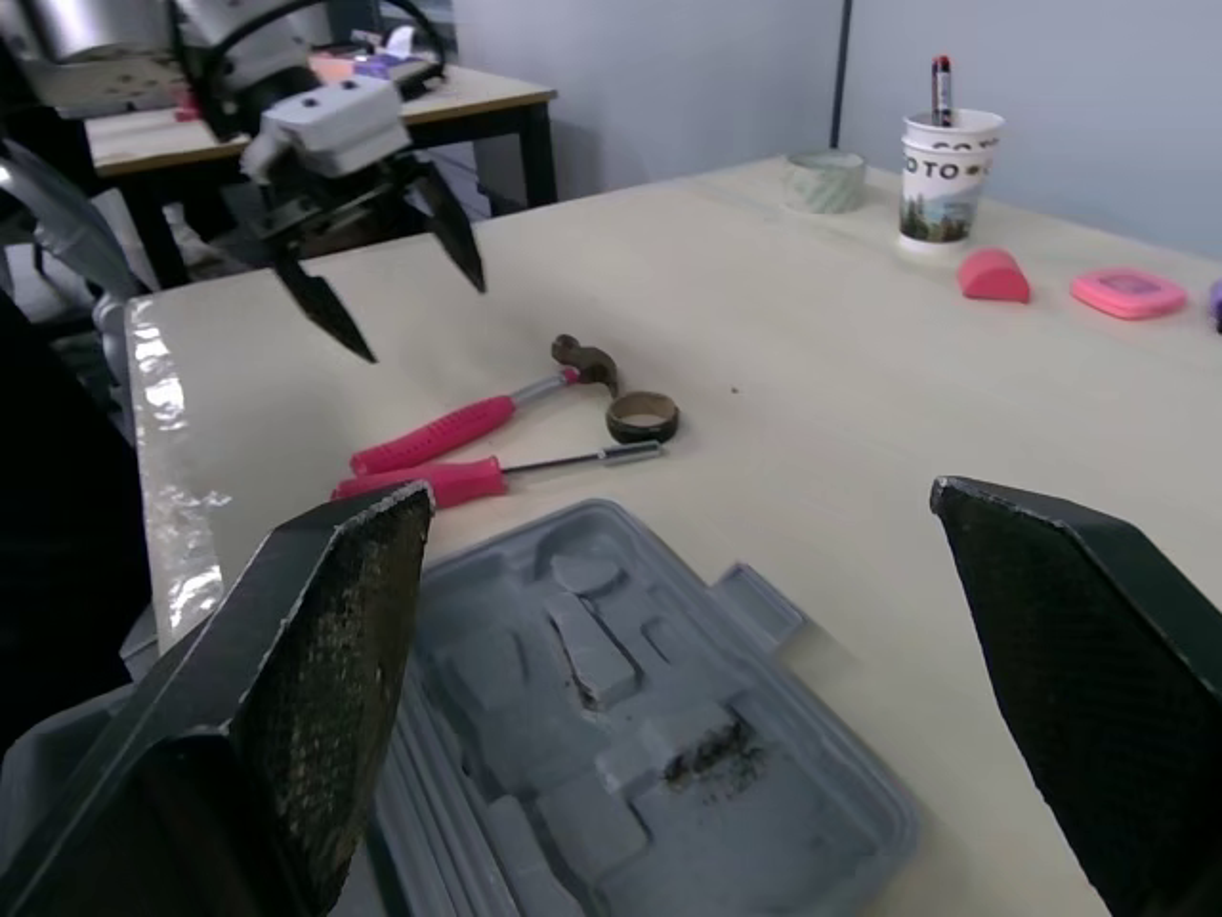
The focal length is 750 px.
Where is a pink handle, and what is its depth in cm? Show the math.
Position in the image: (472, 421)
Edge pixels: (353, 473), (513, 405)
Size in the image = √((513 - 353)² + (473 - 405)²) = 174 px
Real size ≈ 9.6 cm
Distance from the camera = focal length · real size / size in the image = 750 · 9.6 / 174 = 41.4 cm
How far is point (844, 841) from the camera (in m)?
0.230
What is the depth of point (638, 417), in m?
0.431
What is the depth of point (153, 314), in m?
0.638
